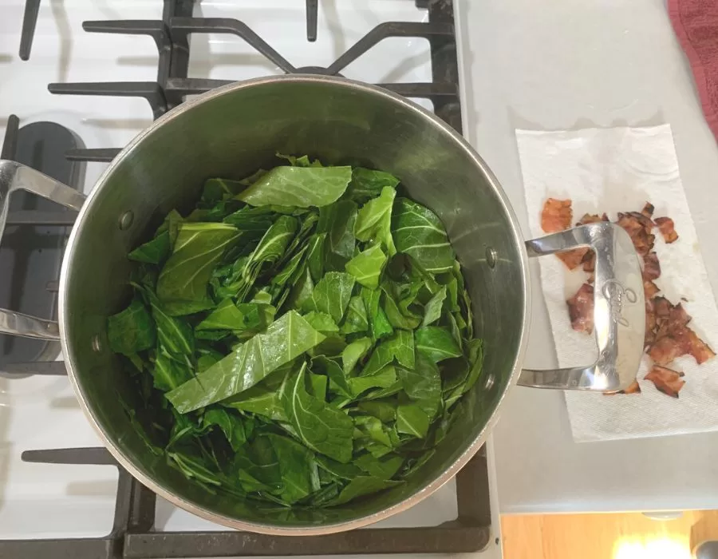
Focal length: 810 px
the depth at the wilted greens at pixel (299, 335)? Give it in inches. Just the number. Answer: 20.9
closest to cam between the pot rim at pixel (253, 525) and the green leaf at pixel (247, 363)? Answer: pot rim
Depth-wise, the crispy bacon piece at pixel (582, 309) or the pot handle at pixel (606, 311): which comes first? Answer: pot handle
